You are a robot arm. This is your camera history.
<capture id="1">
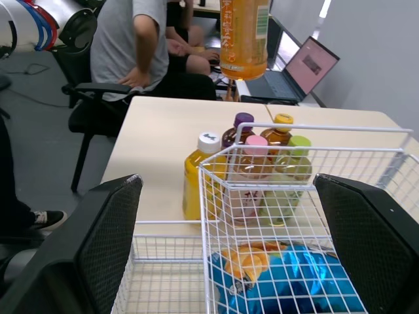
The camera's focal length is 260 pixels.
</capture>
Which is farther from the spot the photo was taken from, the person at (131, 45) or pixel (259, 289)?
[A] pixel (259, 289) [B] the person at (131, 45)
B
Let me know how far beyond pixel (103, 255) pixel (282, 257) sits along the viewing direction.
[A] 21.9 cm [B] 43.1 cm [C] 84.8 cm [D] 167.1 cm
A
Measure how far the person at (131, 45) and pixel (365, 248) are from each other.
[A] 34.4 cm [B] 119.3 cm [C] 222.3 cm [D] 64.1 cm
B
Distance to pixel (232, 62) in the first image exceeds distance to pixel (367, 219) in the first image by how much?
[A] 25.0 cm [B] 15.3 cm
A
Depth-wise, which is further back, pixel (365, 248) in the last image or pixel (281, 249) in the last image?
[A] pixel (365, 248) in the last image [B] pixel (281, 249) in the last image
B
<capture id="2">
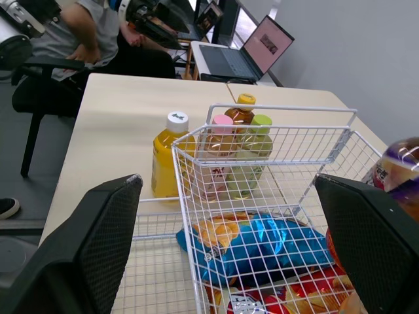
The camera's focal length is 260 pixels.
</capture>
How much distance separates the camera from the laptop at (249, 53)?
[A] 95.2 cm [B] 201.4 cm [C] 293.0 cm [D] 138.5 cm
D
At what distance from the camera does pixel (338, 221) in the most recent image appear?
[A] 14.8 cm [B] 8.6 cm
B
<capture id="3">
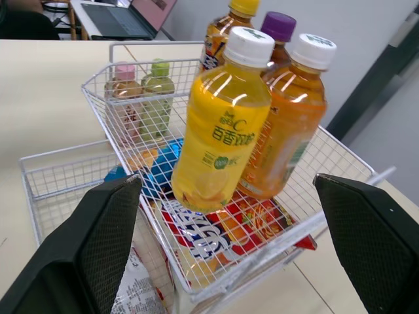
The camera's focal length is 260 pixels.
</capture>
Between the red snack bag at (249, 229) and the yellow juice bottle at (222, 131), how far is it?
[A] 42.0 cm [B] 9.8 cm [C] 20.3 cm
C
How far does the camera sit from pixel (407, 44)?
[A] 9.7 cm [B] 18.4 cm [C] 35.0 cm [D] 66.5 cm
D
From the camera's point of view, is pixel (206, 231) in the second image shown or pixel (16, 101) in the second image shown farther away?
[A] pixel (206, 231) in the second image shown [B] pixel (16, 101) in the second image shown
B
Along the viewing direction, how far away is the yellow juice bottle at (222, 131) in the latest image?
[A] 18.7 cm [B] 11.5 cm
A
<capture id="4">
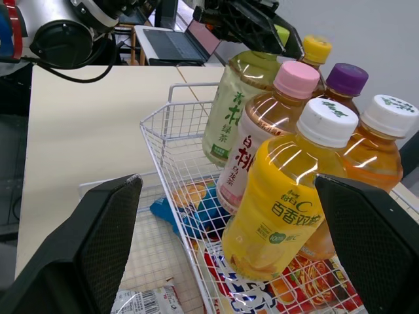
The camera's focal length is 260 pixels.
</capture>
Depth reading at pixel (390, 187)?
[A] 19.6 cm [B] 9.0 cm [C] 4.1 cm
A
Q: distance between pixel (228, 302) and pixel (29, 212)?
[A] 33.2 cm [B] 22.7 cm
A
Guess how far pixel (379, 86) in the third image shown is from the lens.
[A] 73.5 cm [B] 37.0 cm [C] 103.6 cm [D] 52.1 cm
A
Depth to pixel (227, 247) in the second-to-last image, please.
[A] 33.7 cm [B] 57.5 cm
A
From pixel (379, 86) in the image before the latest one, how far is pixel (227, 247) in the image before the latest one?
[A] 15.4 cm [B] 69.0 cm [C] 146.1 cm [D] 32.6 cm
B
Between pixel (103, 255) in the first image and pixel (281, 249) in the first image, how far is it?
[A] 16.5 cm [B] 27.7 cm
B
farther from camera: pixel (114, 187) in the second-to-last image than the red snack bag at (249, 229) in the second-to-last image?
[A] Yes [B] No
B
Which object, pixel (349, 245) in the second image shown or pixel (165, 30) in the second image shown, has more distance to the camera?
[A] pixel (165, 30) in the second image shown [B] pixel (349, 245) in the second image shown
A
